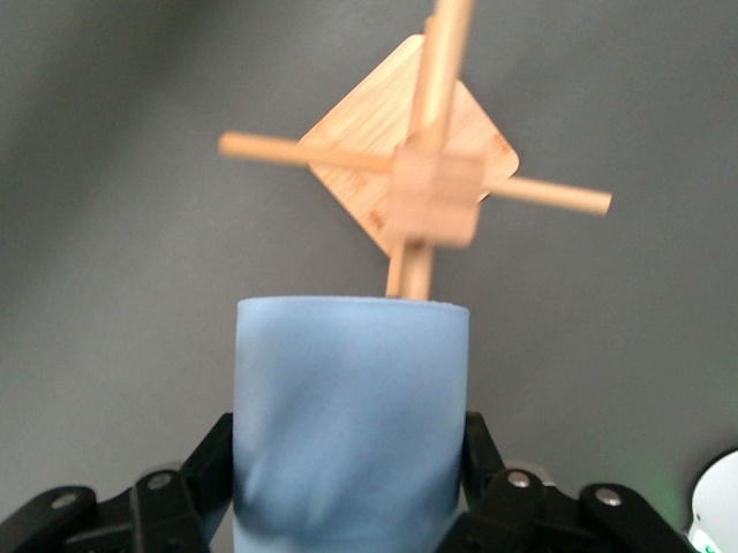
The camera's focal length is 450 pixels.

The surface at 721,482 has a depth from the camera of fifty centimetres.
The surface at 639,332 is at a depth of forty-nine centimetres.
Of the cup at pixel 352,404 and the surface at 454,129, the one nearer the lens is the cup at pixel 352,404.
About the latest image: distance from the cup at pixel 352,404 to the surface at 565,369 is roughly forty-six centimetres
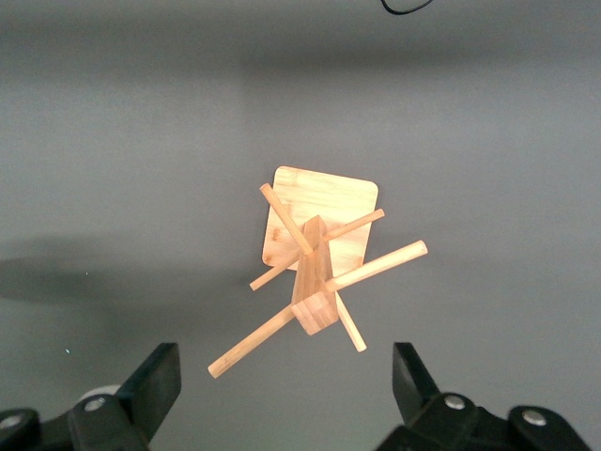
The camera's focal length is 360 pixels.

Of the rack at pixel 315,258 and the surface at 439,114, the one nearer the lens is the rack at pixel 315,258.
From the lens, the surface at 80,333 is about sixty-three centimetres away.
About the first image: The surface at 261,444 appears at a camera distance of twelve centimetres.
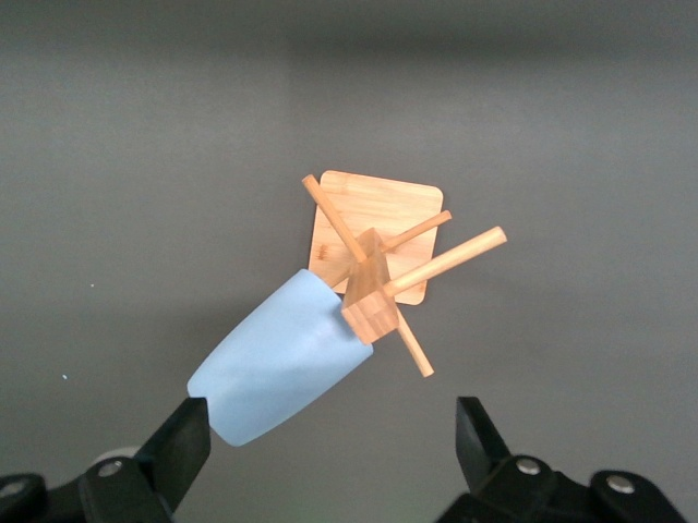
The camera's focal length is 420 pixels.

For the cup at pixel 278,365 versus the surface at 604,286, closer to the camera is the cup at pixel 278,365.
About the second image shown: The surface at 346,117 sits fifty-six centimetres from the camera.
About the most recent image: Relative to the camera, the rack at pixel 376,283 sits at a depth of twenty-five centimetres.
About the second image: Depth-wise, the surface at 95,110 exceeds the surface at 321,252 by twenty-two centimetres.
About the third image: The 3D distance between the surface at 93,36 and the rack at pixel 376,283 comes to fifty-six centimetres.
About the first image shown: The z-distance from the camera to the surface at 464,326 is thirteen centimetres.
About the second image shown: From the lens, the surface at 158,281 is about sixty-one centimetres away.
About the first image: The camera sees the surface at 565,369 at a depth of fifty-one centimetres.
